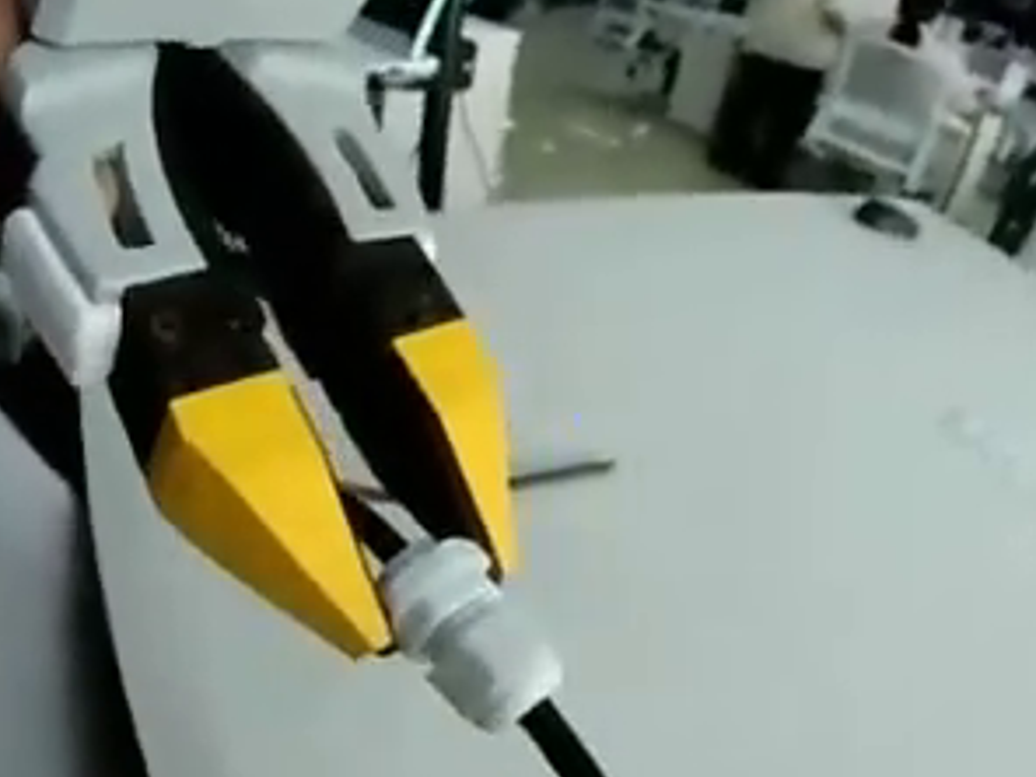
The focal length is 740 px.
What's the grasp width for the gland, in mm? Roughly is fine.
18 millimeters

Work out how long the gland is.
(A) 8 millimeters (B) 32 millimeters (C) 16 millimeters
(B)

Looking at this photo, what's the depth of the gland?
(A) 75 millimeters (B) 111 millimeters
(B)

